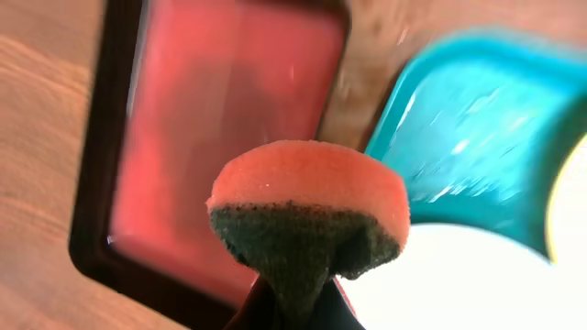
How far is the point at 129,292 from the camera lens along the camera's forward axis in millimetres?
254

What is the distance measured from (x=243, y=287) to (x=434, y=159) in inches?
7.50

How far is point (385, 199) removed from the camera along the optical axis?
0.231 feet

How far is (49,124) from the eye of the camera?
1.002ft

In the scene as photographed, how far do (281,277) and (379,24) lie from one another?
20.6 cm

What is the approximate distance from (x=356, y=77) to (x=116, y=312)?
13.19 inches

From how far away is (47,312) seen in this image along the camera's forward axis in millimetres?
342

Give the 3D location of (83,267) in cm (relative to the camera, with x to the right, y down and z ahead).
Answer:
(-18.8, 9.0, 26.3)

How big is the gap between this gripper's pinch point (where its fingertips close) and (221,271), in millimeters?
195

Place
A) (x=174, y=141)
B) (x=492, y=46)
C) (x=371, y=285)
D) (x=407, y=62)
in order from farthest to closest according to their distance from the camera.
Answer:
(x=174, y=141)
(x=371, y=285)
(x=407, y=62)
(x=492, y=46)

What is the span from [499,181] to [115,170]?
317 millimetres

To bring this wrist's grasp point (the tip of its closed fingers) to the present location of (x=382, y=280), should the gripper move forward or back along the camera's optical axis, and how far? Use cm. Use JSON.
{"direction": "forward", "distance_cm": 13.6}

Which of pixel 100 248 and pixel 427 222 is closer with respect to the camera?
pixel 427 222

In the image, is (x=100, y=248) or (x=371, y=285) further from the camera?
(x=100, y=248)

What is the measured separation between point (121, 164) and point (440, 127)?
276 mm

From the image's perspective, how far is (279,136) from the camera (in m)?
0.24

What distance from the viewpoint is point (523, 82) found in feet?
0.63

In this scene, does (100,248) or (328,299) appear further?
(100,248)

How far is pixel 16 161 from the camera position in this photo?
1.068 feet

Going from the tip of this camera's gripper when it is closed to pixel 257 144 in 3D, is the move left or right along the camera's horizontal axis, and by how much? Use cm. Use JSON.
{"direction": "left", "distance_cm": 3.0}

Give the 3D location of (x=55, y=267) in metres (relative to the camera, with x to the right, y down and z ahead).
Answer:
(-0.269, 0.114, 0.332)

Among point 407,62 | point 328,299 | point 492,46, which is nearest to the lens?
point 328,299

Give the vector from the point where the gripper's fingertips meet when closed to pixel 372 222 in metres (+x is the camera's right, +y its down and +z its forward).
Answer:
(0.018, -0.021, -0.031)

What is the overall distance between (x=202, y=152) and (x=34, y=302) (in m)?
0.30

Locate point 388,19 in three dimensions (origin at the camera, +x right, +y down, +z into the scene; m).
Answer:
(0.067, -0.104, 0.211)

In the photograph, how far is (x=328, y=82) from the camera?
223mm

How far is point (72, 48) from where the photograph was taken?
28.6 cm
